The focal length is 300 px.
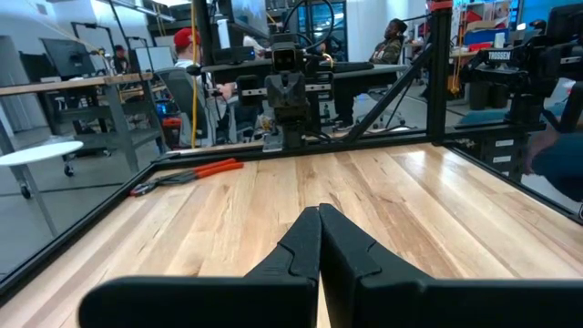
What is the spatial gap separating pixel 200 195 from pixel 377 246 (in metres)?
0.586

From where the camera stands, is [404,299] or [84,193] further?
[84,193]

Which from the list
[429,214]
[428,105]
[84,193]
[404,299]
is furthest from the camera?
[84,193]

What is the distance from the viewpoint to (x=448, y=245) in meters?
0.388

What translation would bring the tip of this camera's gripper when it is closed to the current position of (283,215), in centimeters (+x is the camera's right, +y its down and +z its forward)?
(-2.7, 6.4, 39.4)

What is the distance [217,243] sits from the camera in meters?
0.447

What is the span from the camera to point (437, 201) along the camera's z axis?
0.490 meters

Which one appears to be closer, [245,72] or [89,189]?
[245,72]

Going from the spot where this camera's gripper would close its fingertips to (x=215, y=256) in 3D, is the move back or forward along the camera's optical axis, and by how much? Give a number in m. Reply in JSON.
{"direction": "forward", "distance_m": 0.309}

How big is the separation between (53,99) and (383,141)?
365.6 cm

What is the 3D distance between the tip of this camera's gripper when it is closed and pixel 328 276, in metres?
0.027

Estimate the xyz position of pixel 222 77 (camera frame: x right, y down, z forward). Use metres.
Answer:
(-0.272, -0.340, 1.126)

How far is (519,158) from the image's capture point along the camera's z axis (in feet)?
2.620

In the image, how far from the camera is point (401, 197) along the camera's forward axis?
20.43 inches

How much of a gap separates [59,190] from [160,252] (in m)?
2.934

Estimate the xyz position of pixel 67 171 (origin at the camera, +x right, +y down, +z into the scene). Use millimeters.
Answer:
(-2375, 51, 3069)

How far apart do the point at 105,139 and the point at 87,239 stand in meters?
2.968

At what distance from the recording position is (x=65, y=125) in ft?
10.323

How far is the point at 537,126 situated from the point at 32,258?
111.7 centimetres

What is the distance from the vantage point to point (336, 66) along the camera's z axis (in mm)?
1174

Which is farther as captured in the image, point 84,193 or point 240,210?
point 84,193

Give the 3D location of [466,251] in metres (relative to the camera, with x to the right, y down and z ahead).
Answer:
(0.221, 0.108, 0.375)

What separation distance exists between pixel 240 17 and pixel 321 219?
1311mm

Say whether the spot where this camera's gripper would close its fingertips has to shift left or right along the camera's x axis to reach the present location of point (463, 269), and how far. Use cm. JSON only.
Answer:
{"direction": "right", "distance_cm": 19.0}

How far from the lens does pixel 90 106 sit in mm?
3112

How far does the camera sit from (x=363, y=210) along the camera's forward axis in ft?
1.617

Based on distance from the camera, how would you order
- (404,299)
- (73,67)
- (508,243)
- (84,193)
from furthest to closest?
(73,67) → (84,193) → (508,243) → (404,299)
